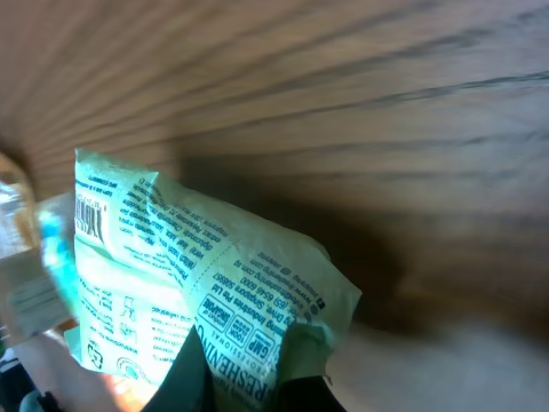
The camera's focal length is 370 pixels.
camera to point x=40, y=88 distance pls
24.0 cm

What distance is point x=47, y=25 from the camera at?
20.6 cm

Can you tell how far point x=464, y=90 is from the camera?
7.6 cm

nearer the camera? point x=482, y=296 or point x=244, y=77
Point x=482, y=296

What's the distance from my viewpoint to point x=294, y=247?
8.6 cm

